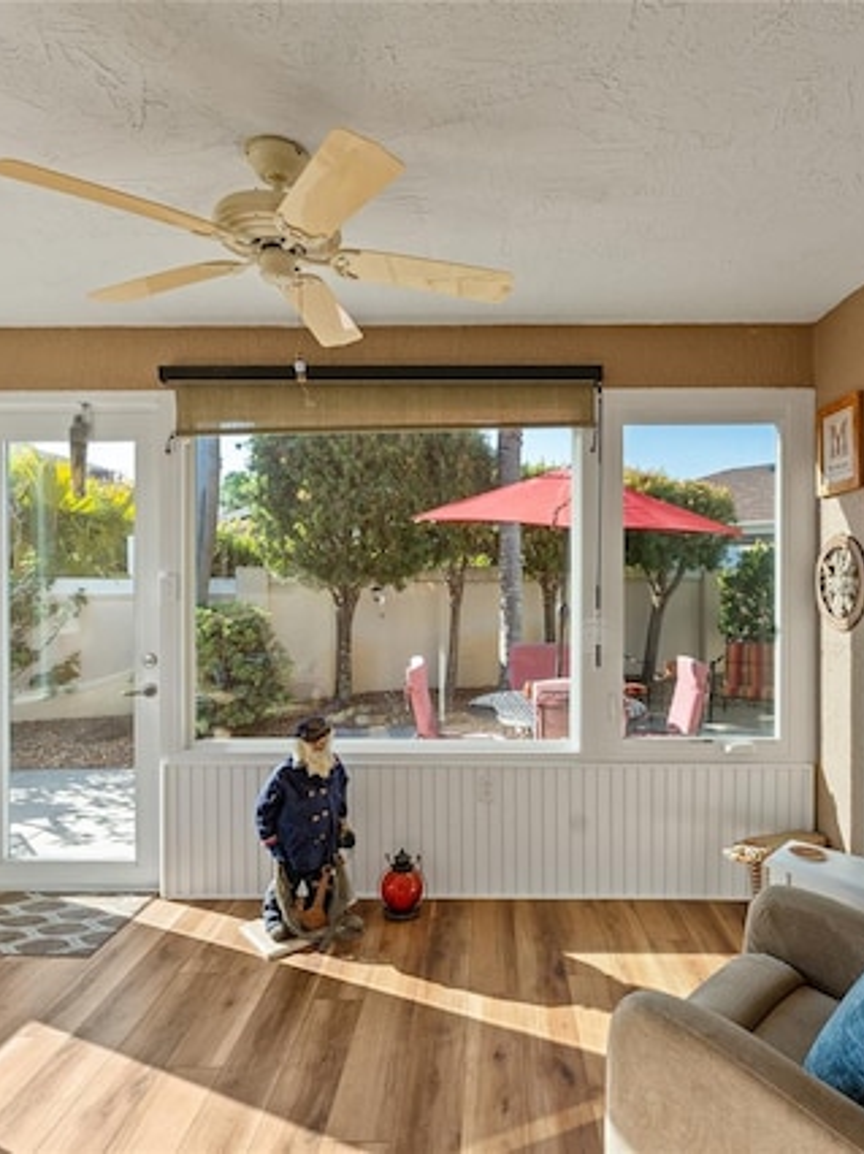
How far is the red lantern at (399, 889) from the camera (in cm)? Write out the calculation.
Edges: (402, 848), (402, 921)
Physical size ≈ 27.4 cm
Size in pixels = 921 - 848 = 73 px
Focal length ≈ 920 px
Depth = focal length × physical size / size in pixels = 920 × 27.4 / 73 = 345.3 cm
